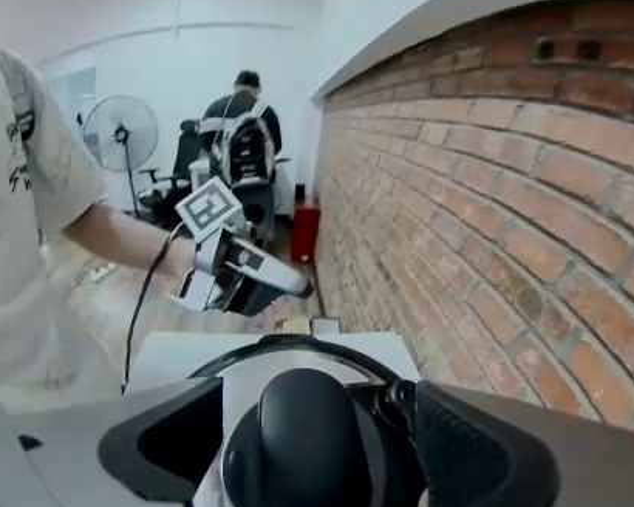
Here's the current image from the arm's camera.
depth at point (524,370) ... 23.6 cm.
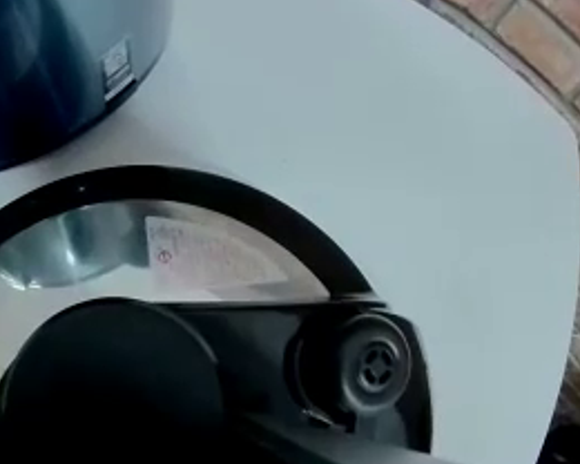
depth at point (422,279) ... 21.6 cm.
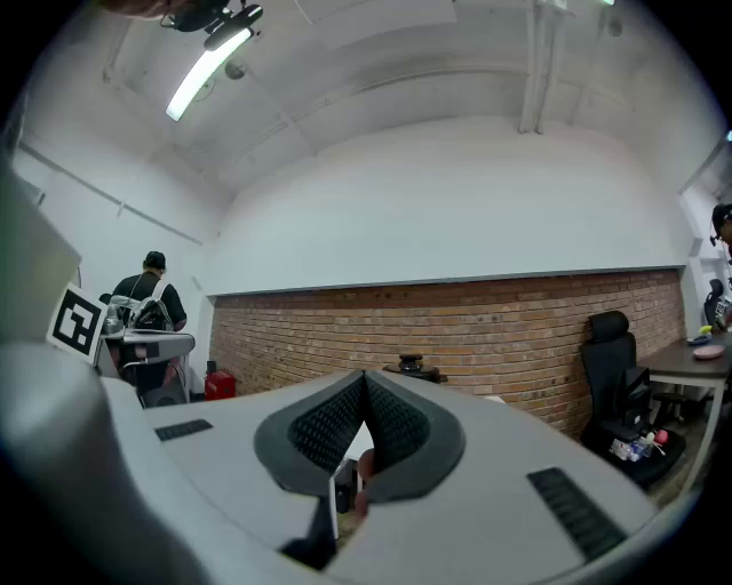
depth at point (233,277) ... 165.0 cm.
